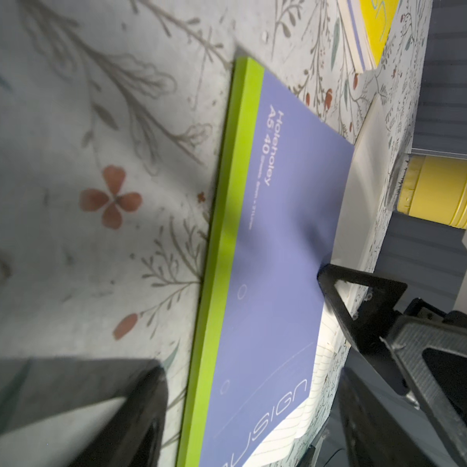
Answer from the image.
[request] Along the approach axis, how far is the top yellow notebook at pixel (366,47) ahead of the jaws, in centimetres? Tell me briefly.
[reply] 13.3 centimetres along the approach axis.
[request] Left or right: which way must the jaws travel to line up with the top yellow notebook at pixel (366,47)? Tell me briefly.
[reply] Hmm, right.
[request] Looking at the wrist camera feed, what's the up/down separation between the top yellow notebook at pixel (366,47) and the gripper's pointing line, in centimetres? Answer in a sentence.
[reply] I'd say 11.1 centimetres up.
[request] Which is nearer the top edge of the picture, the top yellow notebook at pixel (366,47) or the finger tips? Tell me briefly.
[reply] The top yellow notebook at pixel (366,47) is closer to the top edge than the finger tips.
